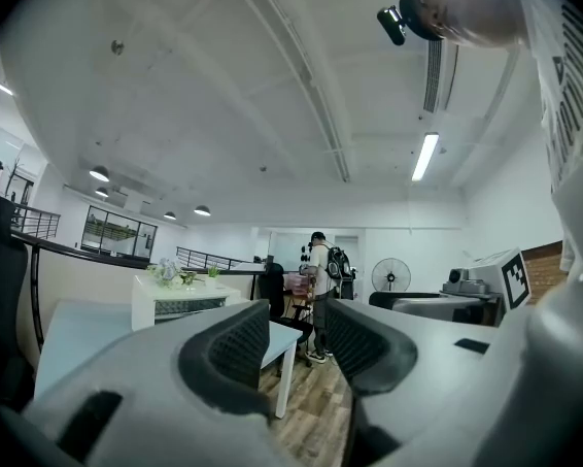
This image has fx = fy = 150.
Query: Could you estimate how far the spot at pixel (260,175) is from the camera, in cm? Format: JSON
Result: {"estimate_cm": 425.4}
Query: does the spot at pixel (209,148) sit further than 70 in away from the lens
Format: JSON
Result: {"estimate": true}
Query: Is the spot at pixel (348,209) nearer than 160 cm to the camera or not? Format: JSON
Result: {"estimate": false}
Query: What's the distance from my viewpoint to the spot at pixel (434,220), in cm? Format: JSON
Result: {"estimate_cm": 276.2}
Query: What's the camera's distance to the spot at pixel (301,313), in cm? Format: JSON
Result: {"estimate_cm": 194.4}
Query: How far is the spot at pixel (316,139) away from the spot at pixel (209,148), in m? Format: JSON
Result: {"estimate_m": 2.545}
